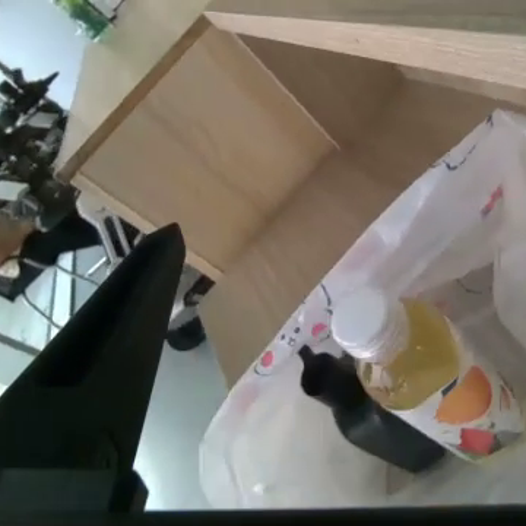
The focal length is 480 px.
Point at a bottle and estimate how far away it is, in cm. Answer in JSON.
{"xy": [428, 380], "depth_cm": 27.2}
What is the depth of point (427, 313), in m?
0.281
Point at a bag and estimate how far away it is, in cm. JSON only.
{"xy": [455, 249], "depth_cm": 34.2}
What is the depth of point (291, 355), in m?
0.337
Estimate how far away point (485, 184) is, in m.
0.311
